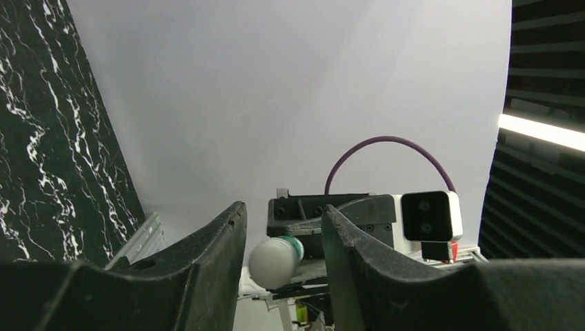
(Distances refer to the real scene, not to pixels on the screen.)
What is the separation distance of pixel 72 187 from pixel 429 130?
809mm

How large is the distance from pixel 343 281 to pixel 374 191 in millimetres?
773

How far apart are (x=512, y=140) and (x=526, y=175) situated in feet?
0.997

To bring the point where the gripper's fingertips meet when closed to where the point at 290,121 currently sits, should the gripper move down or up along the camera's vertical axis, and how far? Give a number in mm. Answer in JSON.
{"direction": "up", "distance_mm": 136}

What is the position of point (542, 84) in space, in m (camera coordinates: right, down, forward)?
(1.733, -0.569, 1.995)

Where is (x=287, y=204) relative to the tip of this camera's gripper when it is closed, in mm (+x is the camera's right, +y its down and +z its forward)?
(3, 11, 90)

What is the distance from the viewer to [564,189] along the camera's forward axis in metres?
1.934

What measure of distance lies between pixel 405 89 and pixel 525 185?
2199 mm

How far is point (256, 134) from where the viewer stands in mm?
772

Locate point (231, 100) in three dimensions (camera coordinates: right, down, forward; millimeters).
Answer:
(-138, -169, 742)

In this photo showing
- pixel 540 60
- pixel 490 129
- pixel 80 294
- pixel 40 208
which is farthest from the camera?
pixel 540 60

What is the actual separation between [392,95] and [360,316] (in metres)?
0.735

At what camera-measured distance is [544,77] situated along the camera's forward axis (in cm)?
197.0

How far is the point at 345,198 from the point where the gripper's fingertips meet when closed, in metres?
0.108

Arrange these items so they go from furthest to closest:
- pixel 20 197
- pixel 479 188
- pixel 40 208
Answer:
pixel 479 188, pixel 40 208, pixel 20 197

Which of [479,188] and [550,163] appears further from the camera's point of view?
[550,163]

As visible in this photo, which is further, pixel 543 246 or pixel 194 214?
pixel 543 246

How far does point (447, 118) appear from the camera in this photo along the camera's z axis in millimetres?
746

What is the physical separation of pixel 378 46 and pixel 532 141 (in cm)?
215.9

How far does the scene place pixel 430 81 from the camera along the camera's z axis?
0.714 meters

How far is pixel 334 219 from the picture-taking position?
0.113m

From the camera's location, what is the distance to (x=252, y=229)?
879 mm

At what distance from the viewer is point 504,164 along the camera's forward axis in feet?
7.917

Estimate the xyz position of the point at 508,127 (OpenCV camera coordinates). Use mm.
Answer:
(1665, -309, 2212)

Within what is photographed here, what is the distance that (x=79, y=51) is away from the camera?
2.134 ft

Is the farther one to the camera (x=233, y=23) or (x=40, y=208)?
(x=233, y=23)

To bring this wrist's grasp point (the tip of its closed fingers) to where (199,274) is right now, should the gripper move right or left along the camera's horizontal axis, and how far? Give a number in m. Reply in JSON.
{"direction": "left", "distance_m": 0.018}
